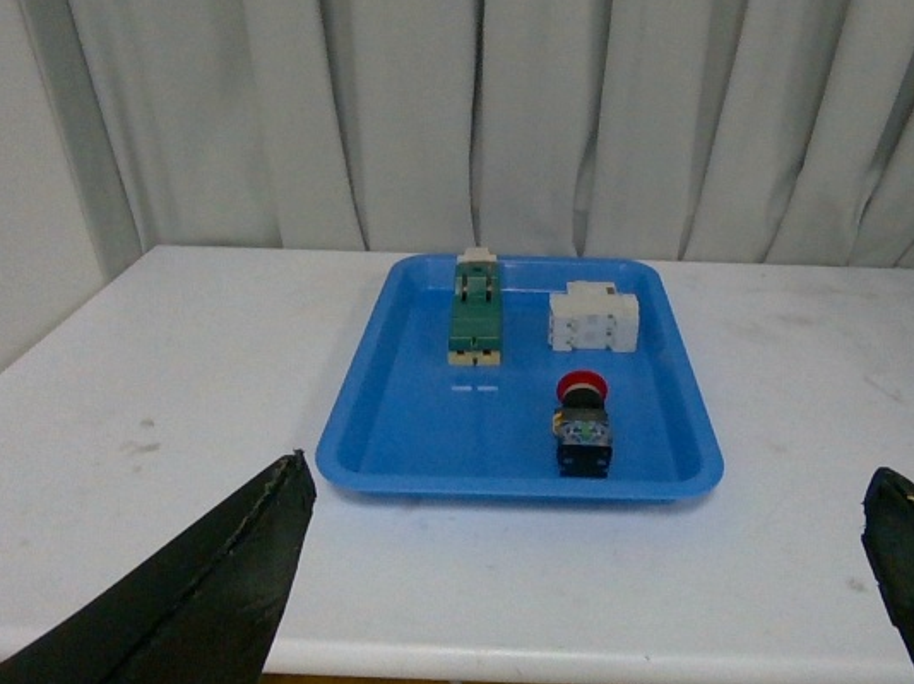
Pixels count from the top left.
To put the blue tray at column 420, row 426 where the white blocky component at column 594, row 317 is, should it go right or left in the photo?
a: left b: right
b
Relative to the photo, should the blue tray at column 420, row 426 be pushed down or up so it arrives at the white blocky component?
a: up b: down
a
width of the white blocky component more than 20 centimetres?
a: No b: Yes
a
